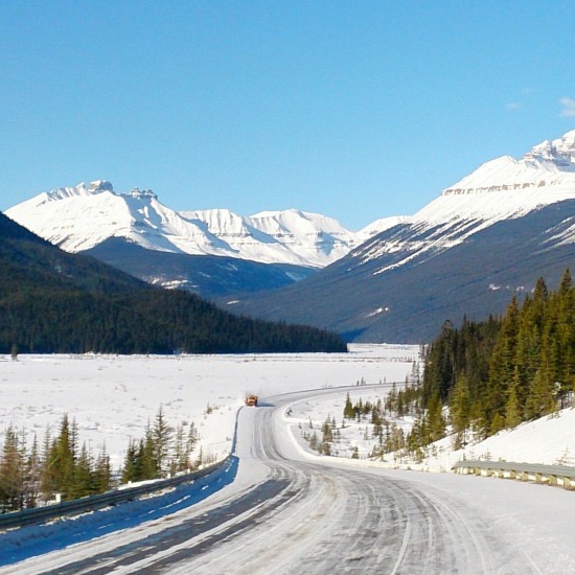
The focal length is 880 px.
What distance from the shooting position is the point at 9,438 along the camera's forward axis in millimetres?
64268

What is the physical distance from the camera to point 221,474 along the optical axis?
42843 mm

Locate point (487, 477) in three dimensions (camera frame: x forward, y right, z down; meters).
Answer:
(37.06, 8.49, 8.02)

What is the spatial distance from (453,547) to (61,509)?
831cm

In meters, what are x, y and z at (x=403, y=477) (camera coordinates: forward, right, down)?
(36.57, 4.82, 7.87)

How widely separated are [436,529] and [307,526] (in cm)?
255

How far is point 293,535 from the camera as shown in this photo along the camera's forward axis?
614 inches

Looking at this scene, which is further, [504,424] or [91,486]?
[504,424]

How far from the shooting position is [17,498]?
50356 mm

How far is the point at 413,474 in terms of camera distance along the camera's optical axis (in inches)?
1594

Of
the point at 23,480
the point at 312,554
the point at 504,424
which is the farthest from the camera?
the point at 504,424

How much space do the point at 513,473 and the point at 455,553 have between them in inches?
943

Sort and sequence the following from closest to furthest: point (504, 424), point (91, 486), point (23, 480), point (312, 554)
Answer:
point (312, 554), point (91, 486), point (23, 480), point (504, 424)

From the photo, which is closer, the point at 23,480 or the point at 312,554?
the point at 312,554

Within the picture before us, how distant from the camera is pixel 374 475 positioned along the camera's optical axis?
38799 millimetres

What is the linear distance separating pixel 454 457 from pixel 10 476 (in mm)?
33277

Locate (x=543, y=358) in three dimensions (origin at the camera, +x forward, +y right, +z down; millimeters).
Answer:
(74768, 22006, 6077)

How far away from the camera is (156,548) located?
14.2 m

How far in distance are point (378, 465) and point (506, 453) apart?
10.0 m

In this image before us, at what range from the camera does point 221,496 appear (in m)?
27.2

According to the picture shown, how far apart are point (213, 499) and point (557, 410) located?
4952 centimetres

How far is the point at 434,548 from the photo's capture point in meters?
13.5

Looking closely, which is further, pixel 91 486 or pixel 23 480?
pixel 23 480
